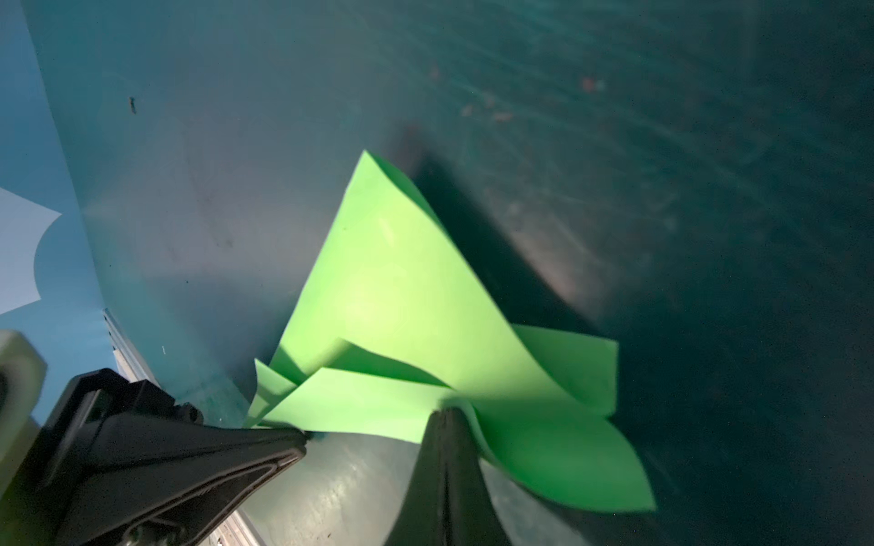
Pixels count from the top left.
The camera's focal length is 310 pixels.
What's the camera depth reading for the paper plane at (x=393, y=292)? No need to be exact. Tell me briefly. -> The paper plane at (x=393, y=292) sits 9 cm from the camera.
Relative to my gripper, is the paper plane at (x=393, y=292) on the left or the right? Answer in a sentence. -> To bring the tool in line with the paper plane at (x=393, y=292), nudge it left.
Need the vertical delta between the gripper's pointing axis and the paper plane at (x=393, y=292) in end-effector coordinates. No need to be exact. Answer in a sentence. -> In the gripper frame, the vertical correction needed to align with the paper plane at (x=393, y=292) is 4 cm up.
